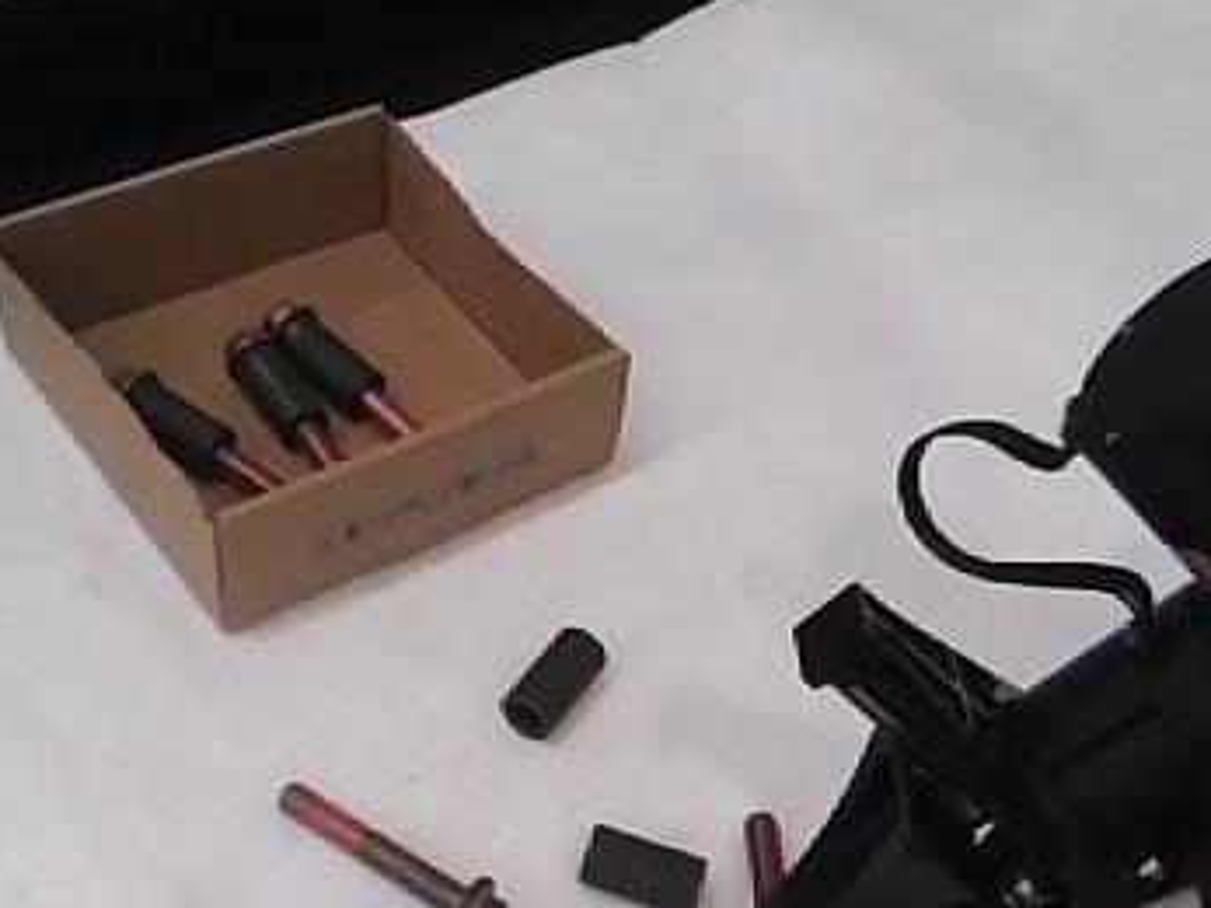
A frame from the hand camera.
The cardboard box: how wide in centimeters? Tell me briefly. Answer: About 16.0 centimeters across.
